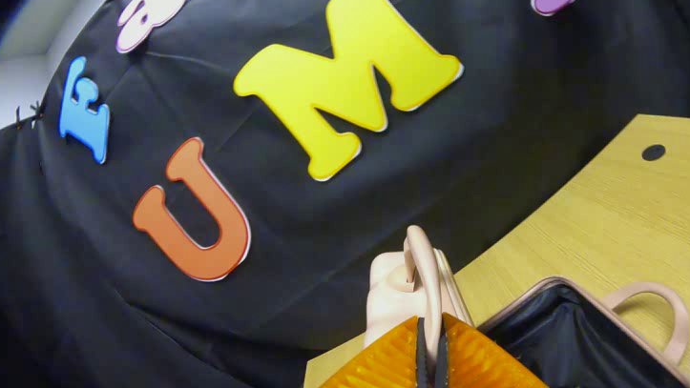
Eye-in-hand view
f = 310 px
| estimated depth of the spot at (534,149) (centimetres) | 49.1 |
| 3D dist the table at (616,222) to the spot at (499,230) (centimetres) | 24.1 |
| line length the spot at (668,188) to the spot at (570,350) (centimetres) | 35.1 |
| the spot at (413,357) distance from viewpoint (centimetres) | 9.7 |
| the spot at (534,149) to the spot at (294,224) dist (centimetres) | 50.4 |
